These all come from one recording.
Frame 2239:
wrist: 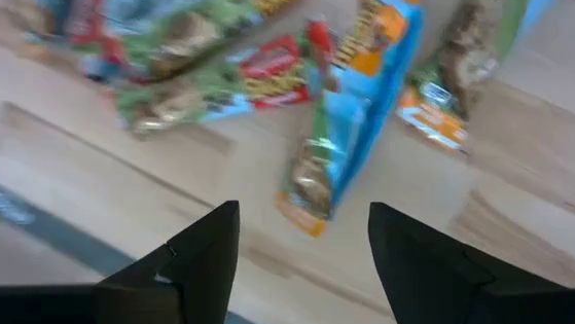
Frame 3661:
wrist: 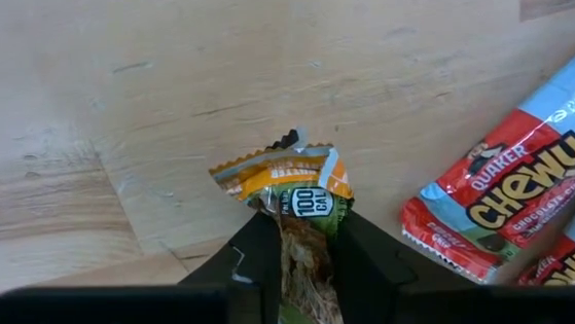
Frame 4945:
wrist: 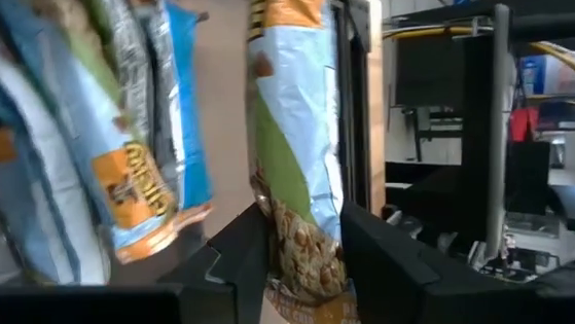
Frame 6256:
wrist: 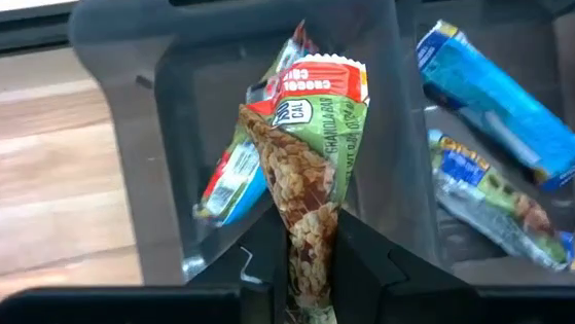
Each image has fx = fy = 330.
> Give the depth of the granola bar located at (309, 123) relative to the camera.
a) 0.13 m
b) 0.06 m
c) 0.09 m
c)
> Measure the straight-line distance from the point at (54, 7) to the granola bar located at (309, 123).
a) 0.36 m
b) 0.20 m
b)
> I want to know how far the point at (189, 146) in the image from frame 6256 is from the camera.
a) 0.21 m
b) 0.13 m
a)
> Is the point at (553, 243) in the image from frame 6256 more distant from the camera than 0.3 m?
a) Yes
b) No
b)
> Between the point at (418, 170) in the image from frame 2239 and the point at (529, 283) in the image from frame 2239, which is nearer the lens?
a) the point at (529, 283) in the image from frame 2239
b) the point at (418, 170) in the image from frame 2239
a)
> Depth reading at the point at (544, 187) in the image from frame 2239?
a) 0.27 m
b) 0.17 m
b)
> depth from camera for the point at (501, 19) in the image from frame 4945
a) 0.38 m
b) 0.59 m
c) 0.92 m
b)
